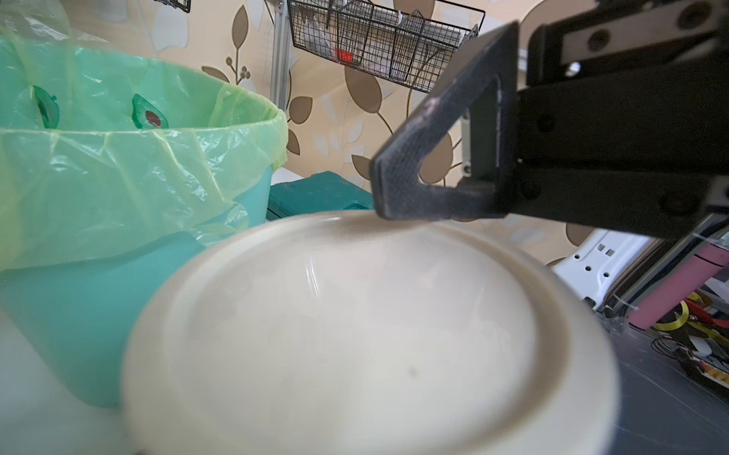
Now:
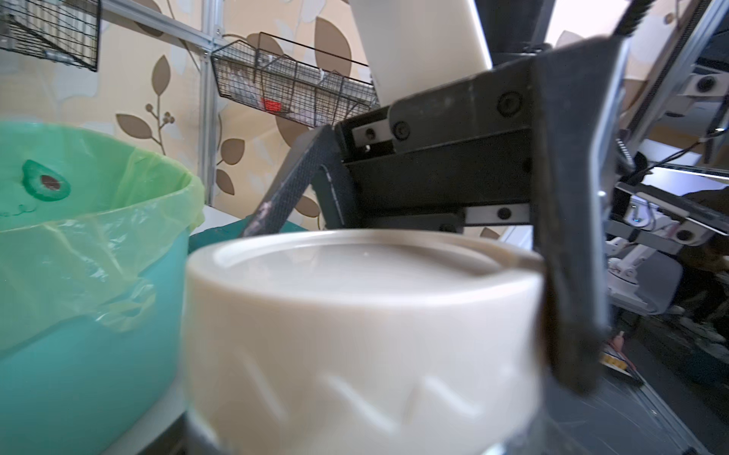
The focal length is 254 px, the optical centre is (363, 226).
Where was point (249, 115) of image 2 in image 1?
[319, 69]
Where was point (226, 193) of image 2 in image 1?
[292, 153]
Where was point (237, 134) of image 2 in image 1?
[305, 91]
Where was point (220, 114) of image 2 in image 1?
[291, 71]
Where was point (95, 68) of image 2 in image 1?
[187, 9]
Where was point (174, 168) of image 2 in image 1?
[259, 104]
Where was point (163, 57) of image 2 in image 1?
[242, 7]
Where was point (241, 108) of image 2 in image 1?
[312, 61]
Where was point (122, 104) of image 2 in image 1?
[207, 56]
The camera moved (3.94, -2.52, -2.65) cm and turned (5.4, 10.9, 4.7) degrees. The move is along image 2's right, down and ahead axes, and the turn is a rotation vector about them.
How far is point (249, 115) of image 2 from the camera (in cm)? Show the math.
Same point in image 1: (319, 69)
Lens distortion: small, but non-square pixels can throw off triangulation
Depth by eye ~ 74.1 cm
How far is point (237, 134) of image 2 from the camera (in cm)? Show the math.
Same point in image 1: (305, 91)
Lens distortion: small, but non-square pixels can throw off triangulation
Depth by eye ~ 76.6 cm
